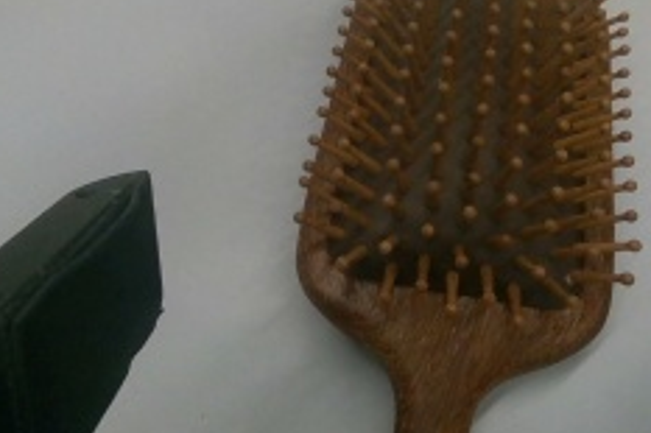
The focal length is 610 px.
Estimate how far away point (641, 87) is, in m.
0.202
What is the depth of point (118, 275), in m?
0.083
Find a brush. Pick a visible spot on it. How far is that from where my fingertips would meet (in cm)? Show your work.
Where the fingertips would meet: at (407, 202), depth ≈ 11.4 cm
Brush: at (467, 138), depth ≈ 16.5 cm
Forward = object depth − fingertip depth = 16.5 − 11.4 = 5.1 cm
Right of the fingertips ≈ 2.1 cm
Down from the fingertips ≈ -1.4 cm
Distance = √(forward² + right² + down²) = √(5.1² + 2.1² + (-1.4)²) = 5.7 cm
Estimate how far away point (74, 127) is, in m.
0.194
